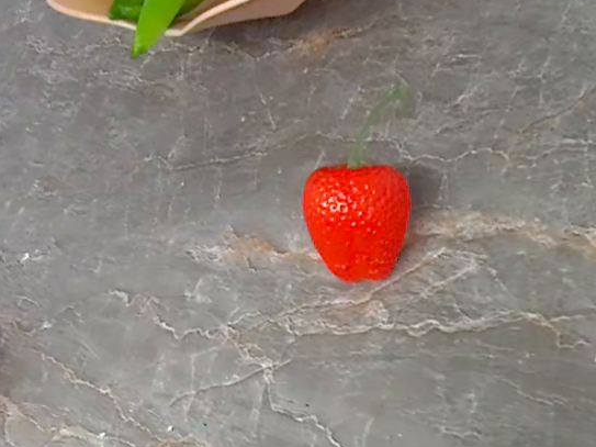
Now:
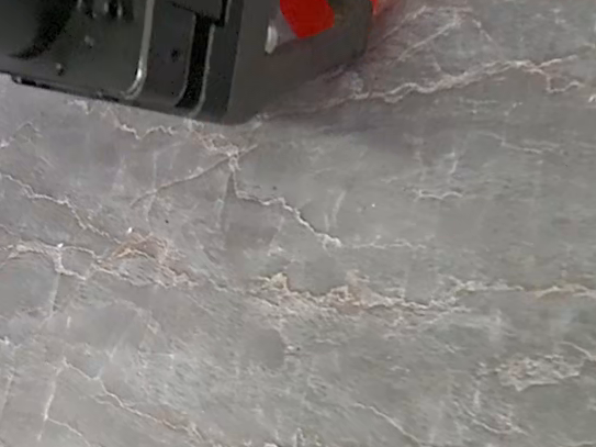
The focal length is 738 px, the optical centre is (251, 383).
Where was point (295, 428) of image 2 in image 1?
out of view
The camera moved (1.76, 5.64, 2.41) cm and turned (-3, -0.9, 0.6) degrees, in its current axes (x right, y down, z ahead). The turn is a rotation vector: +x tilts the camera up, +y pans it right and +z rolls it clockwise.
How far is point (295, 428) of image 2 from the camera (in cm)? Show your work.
In image 1: out of view, so can't triangulate
Estimated depth ≈ 22.8 cm
